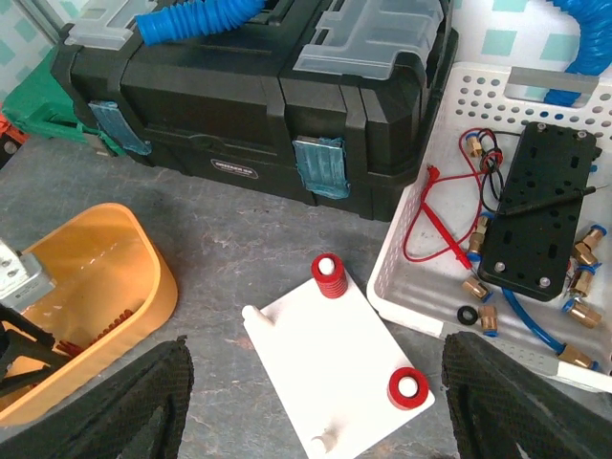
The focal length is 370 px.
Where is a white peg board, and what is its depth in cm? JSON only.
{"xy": [336, 354], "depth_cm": 35.2}
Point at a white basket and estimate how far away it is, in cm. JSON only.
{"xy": [410, 277], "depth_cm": 38.6}
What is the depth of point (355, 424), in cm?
32.1
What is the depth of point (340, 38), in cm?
29.0
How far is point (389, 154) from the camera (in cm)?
30.6
